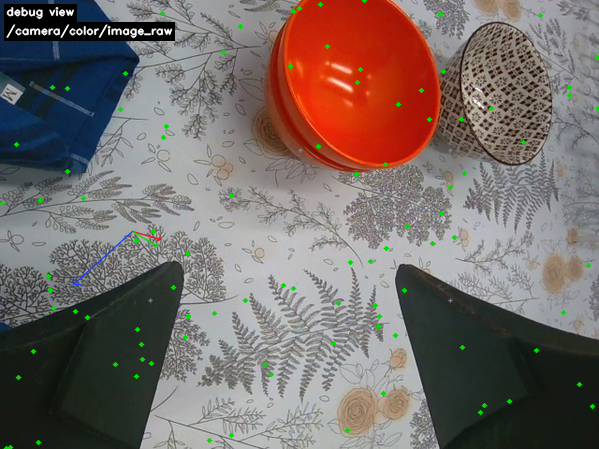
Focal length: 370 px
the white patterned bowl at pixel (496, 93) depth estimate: 14 inches
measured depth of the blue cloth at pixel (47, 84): 8 inches
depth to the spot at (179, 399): 10 inches
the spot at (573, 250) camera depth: 17 inches
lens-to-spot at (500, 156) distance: 12 inches
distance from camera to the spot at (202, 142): 10 inches
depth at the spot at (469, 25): 14 inches
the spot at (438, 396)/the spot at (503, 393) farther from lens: the spot at (438, 396)
